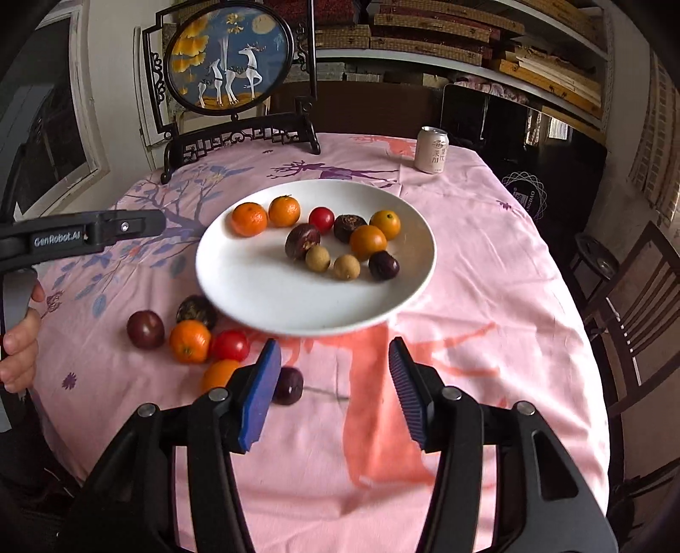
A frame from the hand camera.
[request] If the aim is to nudge the tomato located at (230,345) so it ends up nearer the dark cherry located at (383,266), should the gripper contact the tomato located at (230,345) on its right or left side from the camera's perspective?
[reply] left
[request] Sweeping your eyes across this photo in one direction, from which side, right or left, should you start so that the tomato located at (230,345) is seen before the dark cherry located at (383,266)?
[reply] left
[request] After mirroring the image left-to-right, is the dark stand located at (230,67) on the left or right side?
[reply] right
